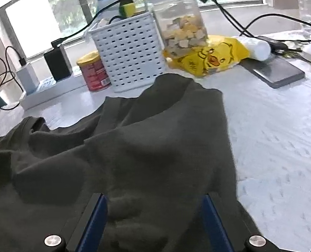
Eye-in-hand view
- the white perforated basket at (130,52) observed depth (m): 0.327
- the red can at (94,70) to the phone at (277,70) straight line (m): 0.292
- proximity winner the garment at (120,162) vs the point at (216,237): point at (216,237)
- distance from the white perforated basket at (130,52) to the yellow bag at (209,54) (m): 0.116
